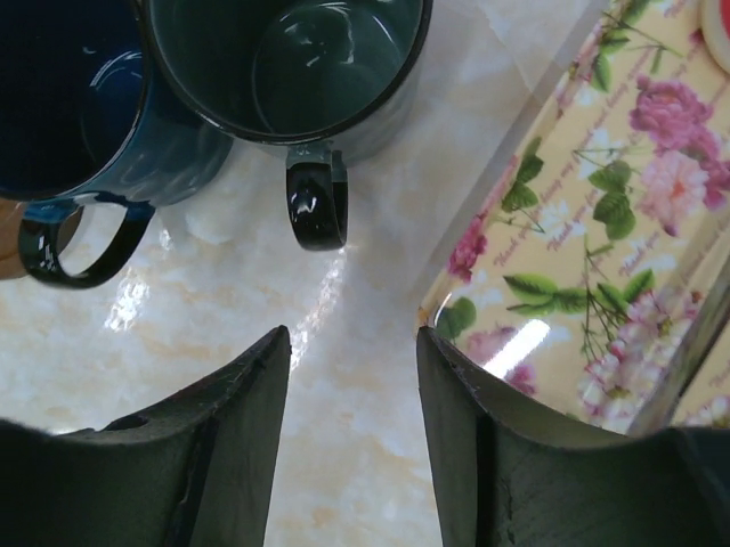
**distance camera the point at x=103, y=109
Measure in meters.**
0.218

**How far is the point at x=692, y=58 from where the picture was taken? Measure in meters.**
0.201

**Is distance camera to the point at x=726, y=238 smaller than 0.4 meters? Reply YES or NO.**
YES.

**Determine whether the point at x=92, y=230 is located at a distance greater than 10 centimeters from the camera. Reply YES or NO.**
YES.

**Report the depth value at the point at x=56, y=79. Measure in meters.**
0.196

